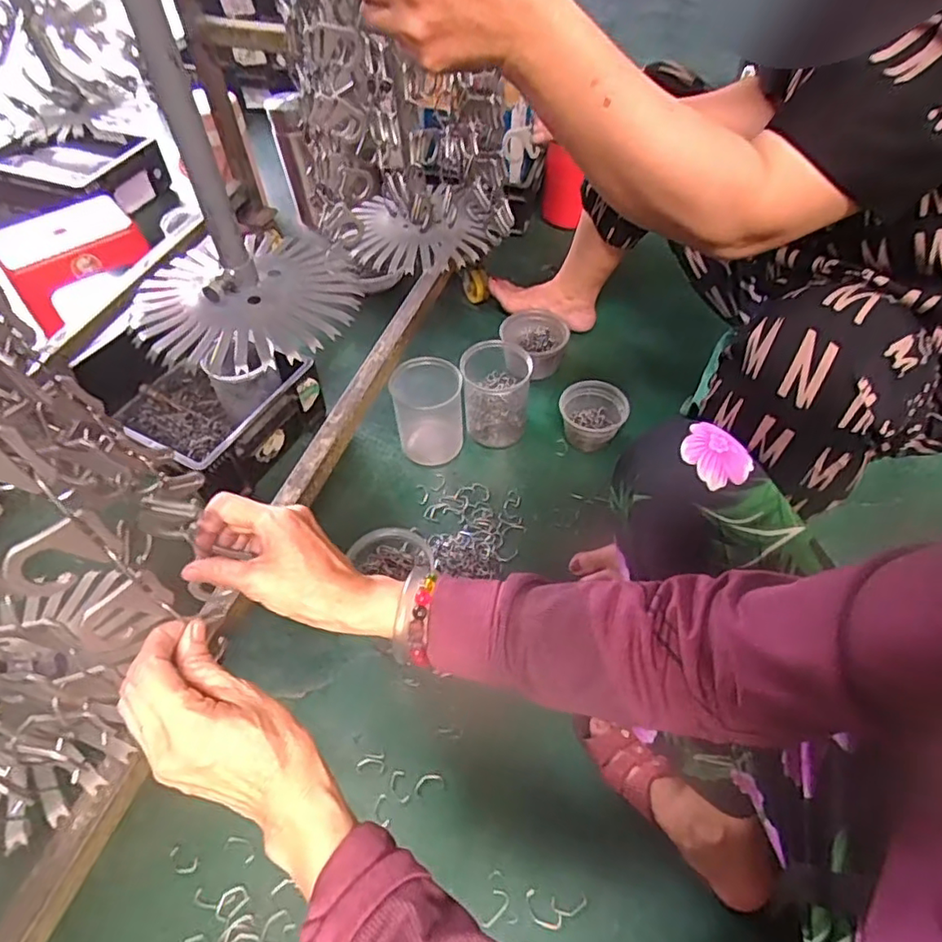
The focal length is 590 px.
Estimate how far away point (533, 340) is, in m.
1.016
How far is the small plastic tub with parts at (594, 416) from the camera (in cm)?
93.8
